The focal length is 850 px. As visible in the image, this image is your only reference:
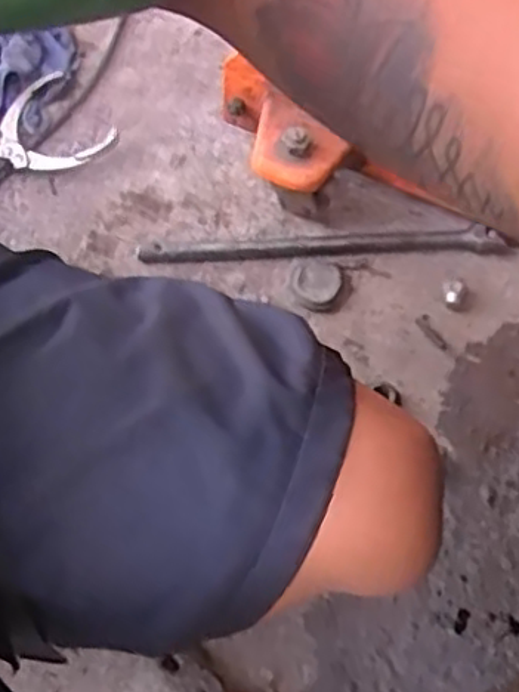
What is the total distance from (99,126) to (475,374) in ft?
1.505

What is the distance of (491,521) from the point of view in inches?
29.00

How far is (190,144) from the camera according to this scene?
885 mm

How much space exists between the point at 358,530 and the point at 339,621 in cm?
32.2

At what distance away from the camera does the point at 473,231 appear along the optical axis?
2.711 ft

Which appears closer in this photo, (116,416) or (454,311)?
(116,416)

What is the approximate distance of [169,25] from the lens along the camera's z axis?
93.5cm

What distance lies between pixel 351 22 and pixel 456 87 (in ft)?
0.119

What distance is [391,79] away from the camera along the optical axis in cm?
24.1

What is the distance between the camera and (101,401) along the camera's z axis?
401 millimetres

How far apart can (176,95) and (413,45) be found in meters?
0.721

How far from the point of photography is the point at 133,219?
33.56 inches

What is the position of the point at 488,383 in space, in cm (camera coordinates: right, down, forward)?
(21.1, 3.5, 79.1)

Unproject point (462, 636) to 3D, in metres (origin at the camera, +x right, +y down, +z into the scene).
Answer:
(0.163, 0.234, 0.691)

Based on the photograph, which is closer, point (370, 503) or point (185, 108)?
point (370, 503)

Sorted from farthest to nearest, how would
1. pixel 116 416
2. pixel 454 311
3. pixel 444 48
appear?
pixel 454 311 → pixel 116 416 → pixel 444 48

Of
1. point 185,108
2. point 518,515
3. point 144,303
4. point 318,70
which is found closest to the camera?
point 318,70

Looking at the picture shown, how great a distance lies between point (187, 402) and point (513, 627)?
0.435m

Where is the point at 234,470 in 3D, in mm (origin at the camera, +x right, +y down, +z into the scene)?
(-12, 59, 403)

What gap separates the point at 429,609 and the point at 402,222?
366mm

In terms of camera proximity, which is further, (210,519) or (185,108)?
(185,108)

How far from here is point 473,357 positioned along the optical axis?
31.51 inches

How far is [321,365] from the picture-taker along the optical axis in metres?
0.445
